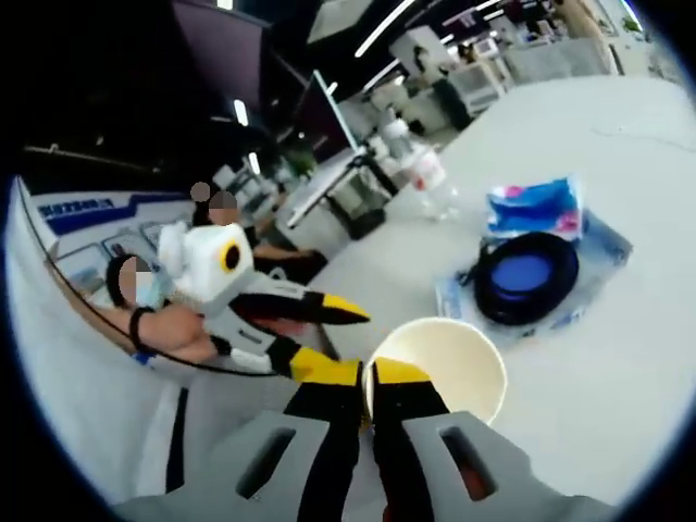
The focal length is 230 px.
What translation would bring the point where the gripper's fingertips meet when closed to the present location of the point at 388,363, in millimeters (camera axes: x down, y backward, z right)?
(-8, 35, 2)

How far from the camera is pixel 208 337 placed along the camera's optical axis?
0.643 ft

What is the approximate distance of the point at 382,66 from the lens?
328.5 centimetres

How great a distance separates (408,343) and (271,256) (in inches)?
60.60

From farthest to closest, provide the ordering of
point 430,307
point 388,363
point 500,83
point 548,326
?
point 500,83
point 430,307
point 548,326
point 388,363

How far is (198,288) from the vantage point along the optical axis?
0.147m

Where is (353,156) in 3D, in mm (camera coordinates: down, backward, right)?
(-229, -500, -9)

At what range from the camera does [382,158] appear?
69.50 inches

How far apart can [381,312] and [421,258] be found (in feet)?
0.330

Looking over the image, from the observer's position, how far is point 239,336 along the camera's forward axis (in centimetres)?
15.4

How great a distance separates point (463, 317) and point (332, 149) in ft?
1.828

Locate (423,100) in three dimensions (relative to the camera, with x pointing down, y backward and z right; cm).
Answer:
(-260.6, -314.5, 110.1)

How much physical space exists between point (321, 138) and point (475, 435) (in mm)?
702

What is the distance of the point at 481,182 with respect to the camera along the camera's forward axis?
0.364m

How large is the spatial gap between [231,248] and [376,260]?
0.918 feet

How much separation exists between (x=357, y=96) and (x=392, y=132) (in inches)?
186.28

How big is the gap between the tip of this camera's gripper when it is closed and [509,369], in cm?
12.2

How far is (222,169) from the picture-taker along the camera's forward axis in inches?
142.31

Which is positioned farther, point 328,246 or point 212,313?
point 328,246

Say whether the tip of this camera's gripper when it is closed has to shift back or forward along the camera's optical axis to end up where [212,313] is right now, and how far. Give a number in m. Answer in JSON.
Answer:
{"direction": "forward", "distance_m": 0.030}

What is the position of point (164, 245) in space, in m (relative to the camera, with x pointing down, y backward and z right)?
(-0.008, -0.134, -0.152)

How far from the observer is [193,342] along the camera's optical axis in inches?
7.08

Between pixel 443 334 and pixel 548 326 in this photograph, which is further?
pixel 548 326

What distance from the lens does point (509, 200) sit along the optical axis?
24.5 centimetres

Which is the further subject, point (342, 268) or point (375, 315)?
point (342, 268)

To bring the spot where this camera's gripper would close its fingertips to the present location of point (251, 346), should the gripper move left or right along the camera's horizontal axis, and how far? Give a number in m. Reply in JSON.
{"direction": "left", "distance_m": 0.091}

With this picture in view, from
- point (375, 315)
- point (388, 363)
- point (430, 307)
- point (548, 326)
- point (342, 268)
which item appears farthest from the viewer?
point (342, 268)
